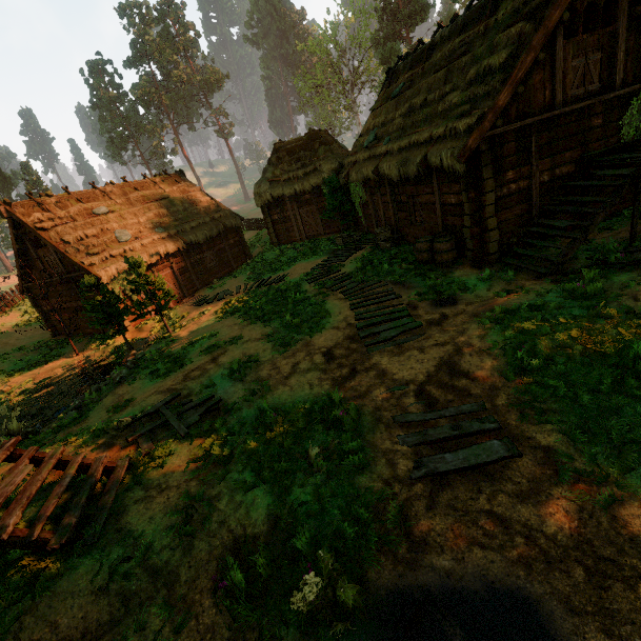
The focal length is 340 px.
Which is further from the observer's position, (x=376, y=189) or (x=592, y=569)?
(x=376, y=189)

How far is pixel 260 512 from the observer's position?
15.0ft

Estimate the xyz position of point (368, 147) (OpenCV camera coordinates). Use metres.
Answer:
(2.49, -8.89, 17.51)

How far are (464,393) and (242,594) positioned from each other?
13.9 ft

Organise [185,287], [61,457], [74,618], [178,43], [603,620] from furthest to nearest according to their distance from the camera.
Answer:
[178,43] > [185,287] > [61,457] > [74,618] > [603,620]

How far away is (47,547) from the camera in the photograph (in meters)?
4.50

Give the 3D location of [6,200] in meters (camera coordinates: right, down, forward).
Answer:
(-16.19, -6.18, 17.10)

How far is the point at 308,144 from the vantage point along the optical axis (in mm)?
22246

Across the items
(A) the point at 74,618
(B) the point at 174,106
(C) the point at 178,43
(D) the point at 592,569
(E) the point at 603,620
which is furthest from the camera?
(B) the point at 174,106

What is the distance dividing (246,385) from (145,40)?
243ft

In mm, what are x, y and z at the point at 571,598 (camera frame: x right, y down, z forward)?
(2235, 2484, 3033)

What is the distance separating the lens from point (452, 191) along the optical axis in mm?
11295

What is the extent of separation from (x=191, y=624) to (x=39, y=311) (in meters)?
24.5

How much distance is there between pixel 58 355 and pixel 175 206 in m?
11.9

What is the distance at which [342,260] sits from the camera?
15862 mm

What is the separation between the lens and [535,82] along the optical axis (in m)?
9.81

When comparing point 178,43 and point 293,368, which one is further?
point 178,43

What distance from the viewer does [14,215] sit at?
17.1 metres

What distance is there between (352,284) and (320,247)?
802cm

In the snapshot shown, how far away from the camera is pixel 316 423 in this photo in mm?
5840

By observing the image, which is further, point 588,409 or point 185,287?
point 185,287

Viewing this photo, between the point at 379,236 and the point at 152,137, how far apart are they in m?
66.5

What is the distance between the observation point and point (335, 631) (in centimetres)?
328
